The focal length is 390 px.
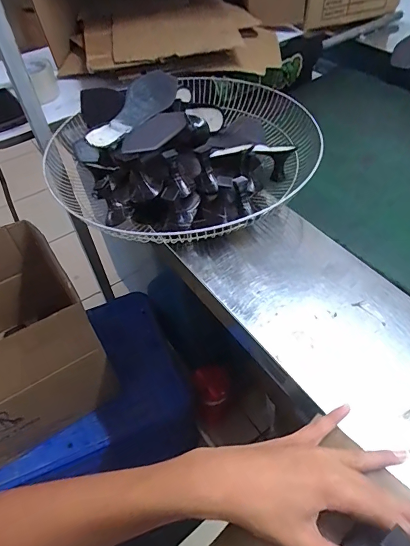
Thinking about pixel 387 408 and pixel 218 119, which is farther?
pixel 218 119

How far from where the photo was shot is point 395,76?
3.089 feet

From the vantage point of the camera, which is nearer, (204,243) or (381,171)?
(204,243)

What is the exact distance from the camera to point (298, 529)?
27.7cm

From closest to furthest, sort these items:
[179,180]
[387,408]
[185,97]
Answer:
[387,408] < [179,180] < [185,97]

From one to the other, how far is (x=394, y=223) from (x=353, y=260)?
159 mm

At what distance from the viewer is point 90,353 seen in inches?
30.34

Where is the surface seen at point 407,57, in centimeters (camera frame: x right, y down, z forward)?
(49.3, -52.7, 94.9)

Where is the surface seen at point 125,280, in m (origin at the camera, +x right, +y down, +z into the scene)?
(-0.312, 0.028, 1.532)

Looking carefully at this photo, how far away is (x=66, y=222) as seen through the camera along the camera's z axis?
1394 millimetres

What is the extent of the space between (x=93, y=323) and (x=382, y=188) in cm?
78.4

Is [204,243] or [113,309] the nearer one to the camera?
[204,243]

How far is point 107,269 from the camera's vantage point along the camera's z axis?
1.473 meters

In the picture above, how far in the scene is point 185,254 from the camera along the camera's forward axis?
1.831 ft

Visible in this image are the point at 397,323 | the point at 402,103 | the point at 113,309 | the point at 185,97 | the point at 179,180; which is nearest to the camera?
the point at 397,323

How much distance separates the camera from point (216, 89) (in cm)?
73.9

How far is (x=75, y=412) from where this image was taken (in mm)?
874

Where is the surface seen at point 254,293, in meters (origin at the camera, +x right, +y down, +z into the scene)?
(0.065, 0.027, 0.511)

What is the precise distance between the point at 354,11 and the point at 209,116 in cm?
65.9

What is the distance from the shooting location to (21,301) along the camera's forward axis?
0.957 metres

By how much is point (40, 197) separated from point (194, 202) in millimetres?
745

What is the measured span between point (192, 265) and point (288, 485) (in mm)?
322

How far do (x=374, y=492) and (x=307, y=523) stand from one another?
0.209 ft
